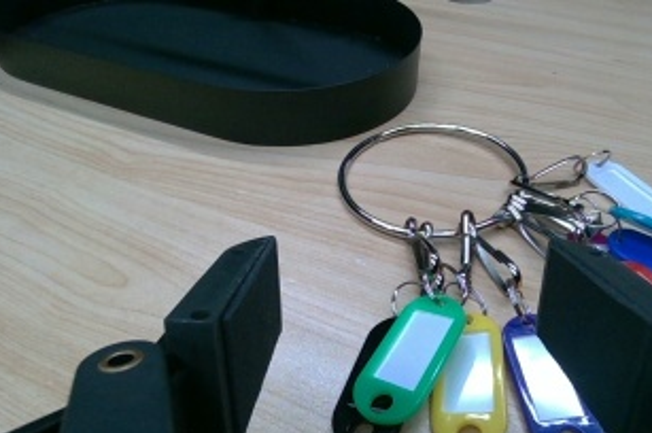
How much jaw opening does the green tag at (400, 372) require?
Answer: 2.0 cm
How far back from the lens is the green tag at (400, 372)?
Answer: 13.3 cm
